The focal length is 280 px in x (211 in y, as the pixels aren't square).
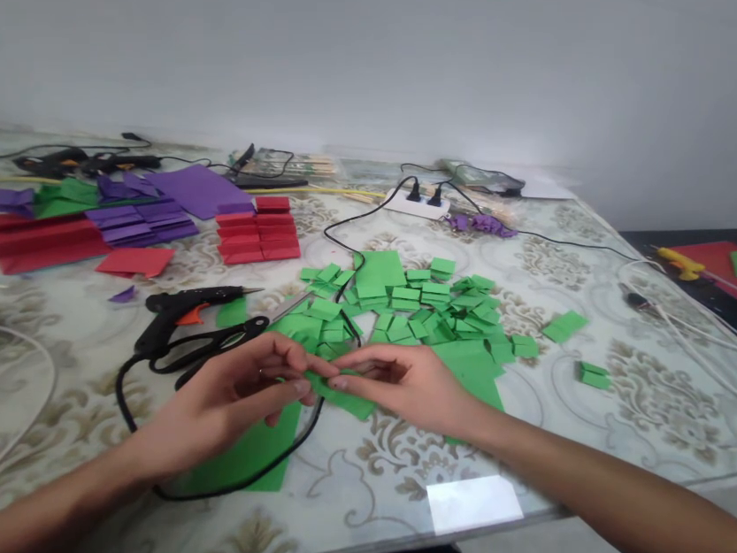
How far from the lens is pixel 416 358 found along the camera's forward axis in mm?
246

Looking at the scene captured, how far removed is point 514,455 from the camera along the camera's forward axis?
21.3 centimetres

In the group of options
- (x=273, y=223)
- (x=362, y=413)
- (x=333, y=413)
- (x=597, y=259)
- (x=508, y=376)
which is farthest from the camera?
(x=597, y=259)

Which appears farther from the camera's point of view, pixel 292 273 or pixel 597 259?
pixel 597 259

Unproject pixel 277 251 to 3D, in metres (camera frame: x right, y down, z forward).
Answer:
(-0.135, -0.050, 0.432)

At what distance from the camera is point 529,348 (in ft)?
1.192

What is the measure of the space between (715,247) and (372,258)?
3.297 feet

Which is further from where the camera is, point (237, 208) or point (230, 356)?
point (237, 208)

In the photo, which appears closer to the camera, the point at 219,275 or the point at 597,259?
the point at 219,275

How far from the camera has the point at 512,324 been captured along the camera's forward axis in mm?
400

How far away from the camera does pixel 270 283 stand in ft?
1.340

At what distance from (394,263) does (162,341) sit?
1.031ft

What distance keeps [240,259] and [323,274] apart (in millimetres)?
125

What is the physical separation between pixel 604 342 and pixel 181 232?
67.0 cm

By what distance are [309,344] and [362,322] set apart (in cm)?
7.9

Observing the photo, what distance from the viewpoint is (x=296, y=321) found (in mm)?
355

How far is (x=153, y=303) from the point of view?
1.130ft

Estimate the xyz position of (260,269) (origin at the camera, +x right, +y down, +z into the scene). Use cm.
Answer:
(-15.6, -1.4, 42.5)

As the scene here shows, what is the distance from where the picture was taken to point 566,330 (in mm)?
397

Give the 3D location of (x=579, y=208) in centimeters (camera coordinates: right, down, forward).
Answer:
(52.9, -22.7, 66.9)

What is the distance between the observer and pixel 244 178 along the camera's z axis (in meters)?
0.565

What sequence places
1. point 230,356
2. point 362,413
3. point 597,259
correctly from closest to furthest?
point 230,356 → point 362,413 → point 597,259

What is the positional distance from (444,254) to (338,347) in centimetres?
28.5
